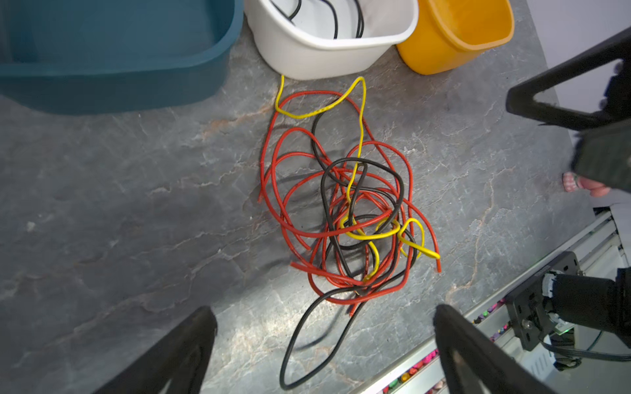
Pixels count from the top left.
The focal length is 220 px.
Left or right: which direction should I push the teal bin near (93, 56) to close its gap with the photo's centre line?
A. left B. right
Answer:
B
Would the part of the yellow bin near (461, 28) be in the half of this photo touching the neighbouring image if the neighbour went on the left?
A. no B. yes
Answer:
A
